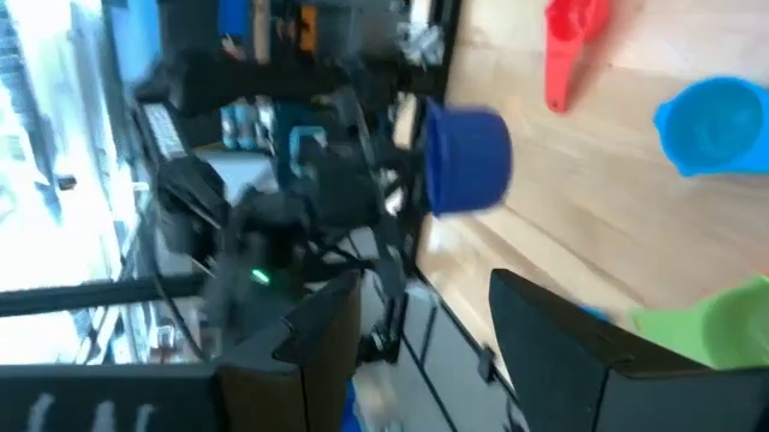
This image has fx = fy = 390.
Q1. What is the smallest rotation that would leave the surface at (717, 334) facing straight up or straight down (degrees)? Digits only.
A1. 71

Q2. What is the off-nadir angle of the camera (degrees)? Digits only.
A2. 68

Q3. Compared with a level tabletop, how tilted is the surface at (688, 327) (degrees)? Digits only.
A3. 12

